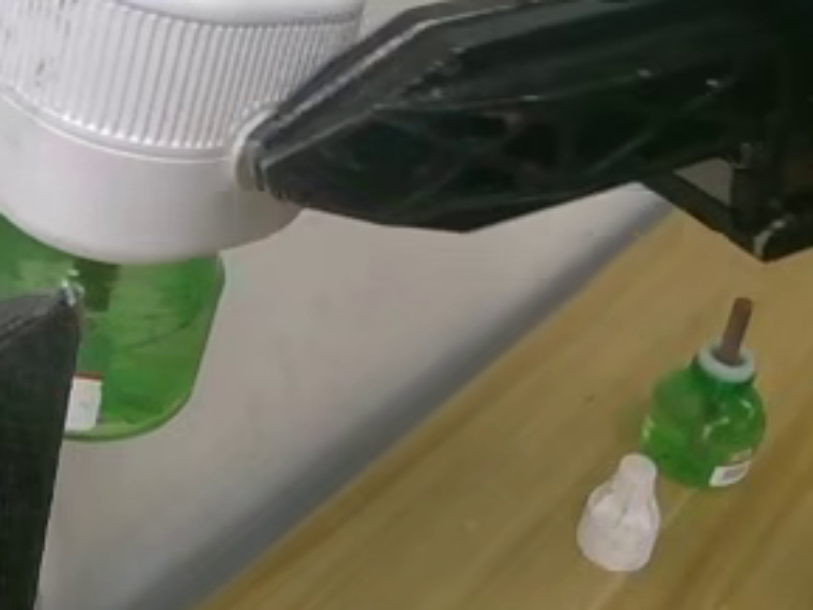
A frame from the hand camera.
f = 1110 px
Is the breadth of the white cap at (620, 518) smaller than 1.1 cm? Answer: no
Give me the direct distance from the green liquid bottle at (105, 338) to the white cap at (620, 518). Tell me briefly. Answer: approx 25.4 cm
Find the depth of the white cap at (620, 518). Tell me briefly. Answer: 37.4 cm.
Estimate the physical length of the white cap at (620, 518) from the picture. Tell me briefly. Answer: My estimate is 3.7 cm.
